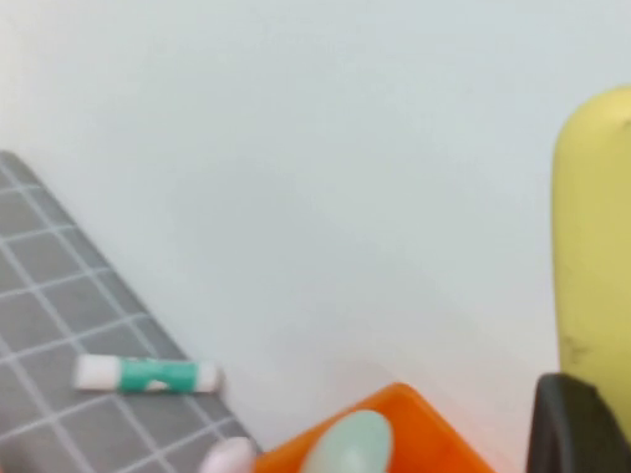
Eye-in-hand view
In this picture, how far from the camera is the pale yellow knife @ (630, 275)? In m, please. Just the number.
0.111
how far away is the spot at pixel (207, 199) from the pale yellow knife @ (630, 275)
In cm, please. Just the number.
37.9
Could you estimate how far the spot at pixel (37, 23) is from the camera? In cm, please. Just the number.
55.0
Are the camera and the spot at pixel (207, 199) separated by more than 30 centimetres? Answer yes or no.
Yes
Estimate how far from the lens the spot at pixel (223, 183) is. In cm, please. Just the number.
45.9
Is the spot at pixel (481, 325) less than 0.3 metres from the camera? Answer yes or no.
No
